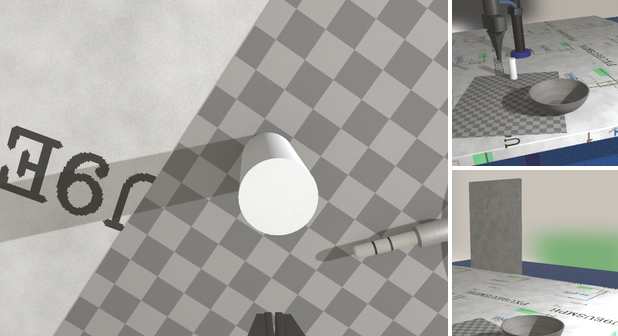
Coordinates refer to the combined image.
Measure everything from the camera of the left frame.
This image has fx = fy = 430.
Question: Estimate the distance between the camera and pixel 3,282. Answer in a sentence.
Answer: The distance between the lens and pixel 3,282 is 22.2 cm.

Question: How far back from the lens is the plug seen at 416,237? Answer in a sentence.
Answer: From the viewpoint of this photo, the plug seen at 416,237 is 19.7 cm away.

Question: In this photo, does the cylinder seen at 275,186 lie less than 20 cm from the point the shot was taken from? (Y/N)
Answer: Y

Question: Find the depth of pixel 314,48. Answer in a sentence.
Answer: Measured from the camera, pixel 314,48 is 19.2 cm away.

Question: How far is pixel 31,285 from me, looking through this camera? Answer in a sentence.
Answer: In camera coordinates, pixel 31,285 has a depth of 22.2 cm.

Question: Give me the depth of pixel 278,114. Answer in a sentence.
Answer: The camera sees pixel 278,114 at a depth of 19.8 cm.

Question: At what distance from the camera does pixel 58,24 appear? Answer in a sentence.
Answer: The depth of pixel 58,24 is 19.6 cm.

Question: Tell me if pixel 198,14 is nearer to the camera than 10 cm. (Y/N)
Answer: N

